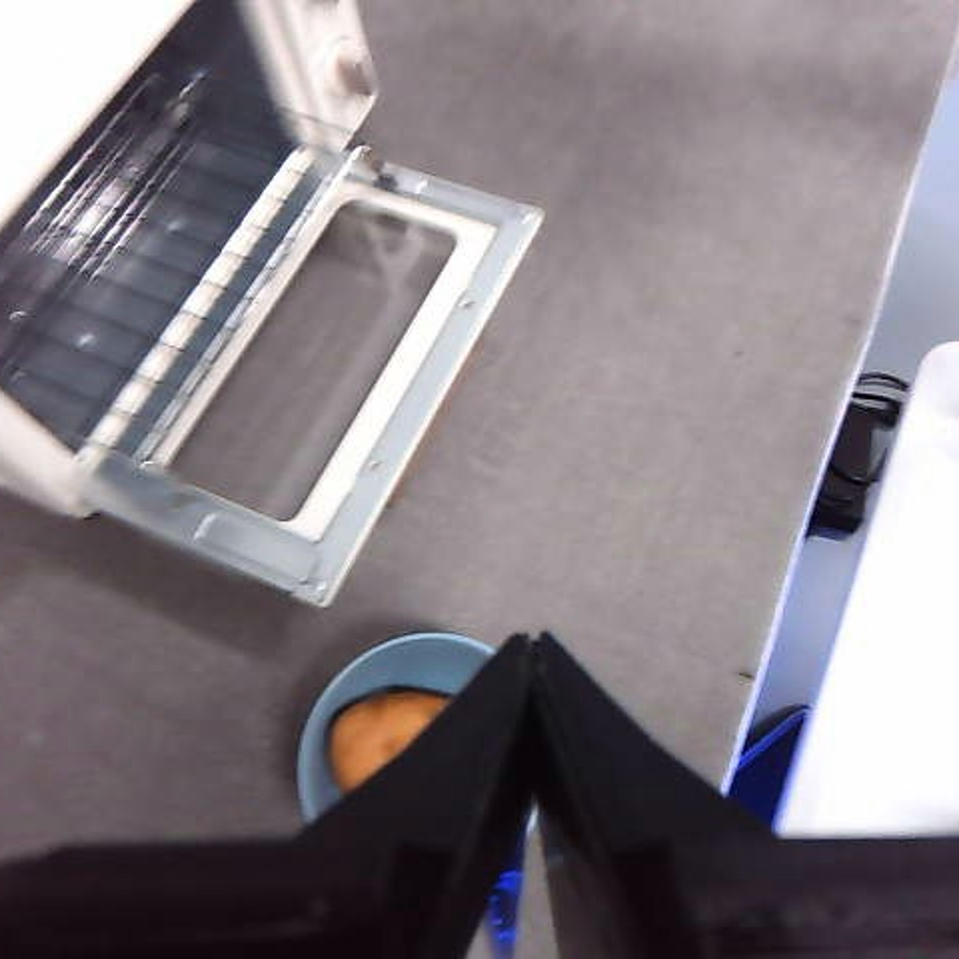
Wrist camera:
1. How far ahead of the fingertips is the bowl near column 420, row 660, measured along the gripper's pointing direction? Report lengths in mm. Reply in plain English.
The remaining forward travel before the fingers are even with the bowl near column 420, row 660 is 301 mm.
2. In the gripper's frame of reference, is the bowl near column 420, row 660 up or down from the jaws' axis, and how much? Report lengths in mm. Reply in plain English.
The TCP, moving up or down in the end effector's frame to center on the bowl near column 420, row 660, needs to go 179 mm down.
